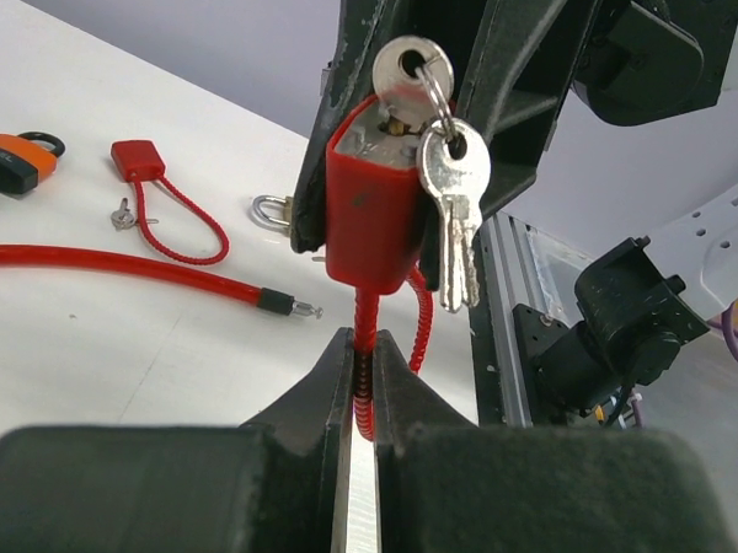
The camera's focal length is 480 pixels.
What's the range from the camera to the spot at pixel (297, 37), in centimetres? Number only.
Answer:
57.3
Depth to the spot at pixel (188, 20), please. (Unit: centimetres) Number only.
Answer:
57.1
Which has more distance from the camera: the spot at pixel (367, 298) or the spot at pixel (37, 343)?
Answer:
spot at pixel (37, 343)
